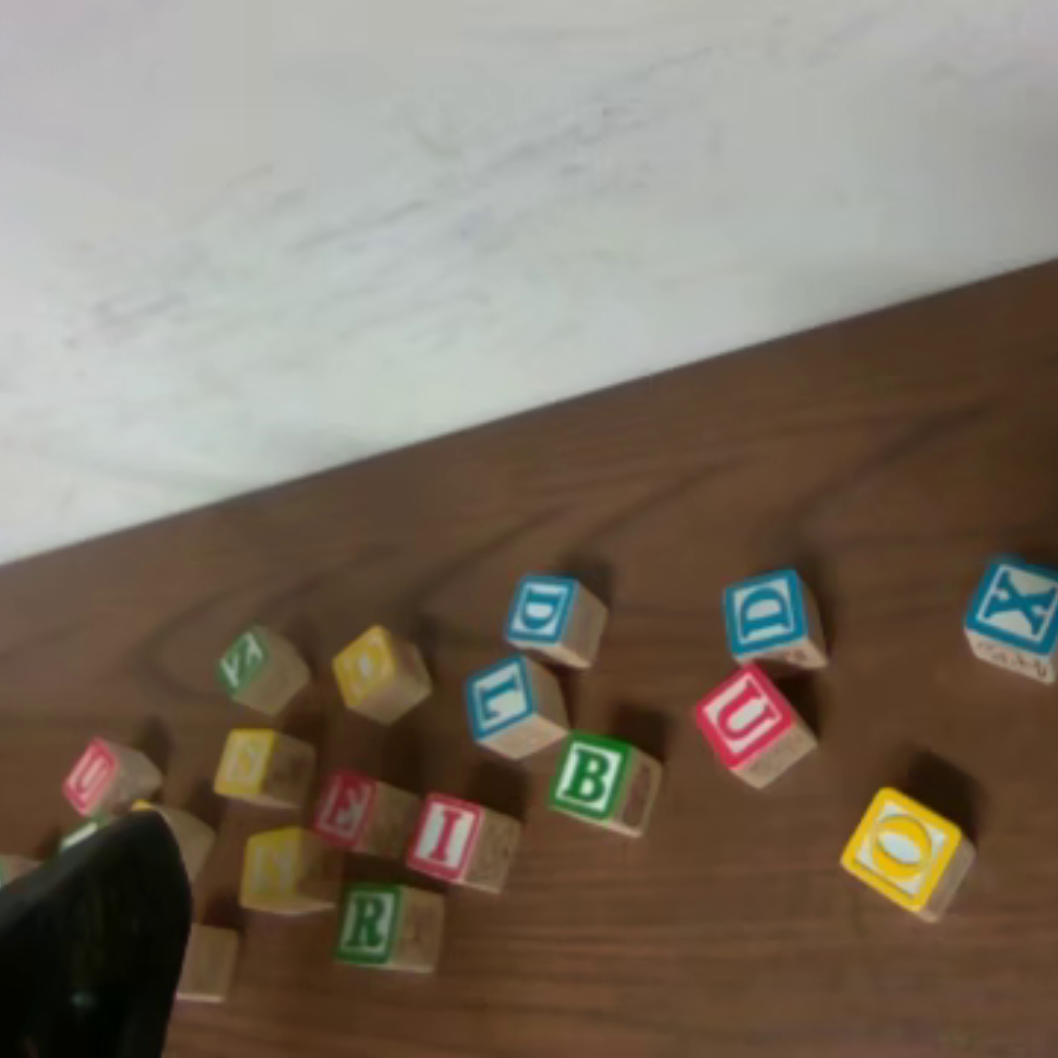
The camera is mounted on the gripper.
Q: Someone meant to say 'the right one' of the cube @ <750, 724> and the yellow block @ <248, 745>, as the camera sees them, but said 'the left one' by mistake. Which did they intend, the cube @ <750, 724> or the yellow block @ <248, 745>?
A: the cube
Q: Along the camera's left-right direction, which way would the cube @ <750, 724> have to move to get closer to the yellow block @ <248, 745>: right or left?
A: left
